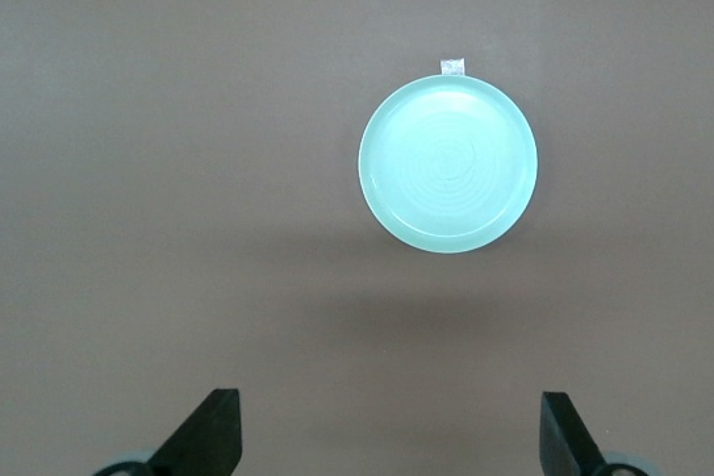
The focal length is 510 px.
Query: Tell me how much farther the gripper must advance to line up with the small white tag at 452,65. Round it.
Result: 0.38 m
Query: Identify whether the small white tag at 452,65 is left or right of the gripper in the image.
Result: right
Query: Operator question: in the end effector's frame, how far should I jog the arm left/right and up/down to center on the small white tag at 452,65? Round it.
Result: 0.04 m to the right; 0.18 m up
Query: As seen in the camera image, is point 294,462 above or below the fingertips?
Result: below
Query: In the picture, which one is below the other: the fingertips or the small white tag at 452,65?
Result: the fingertips
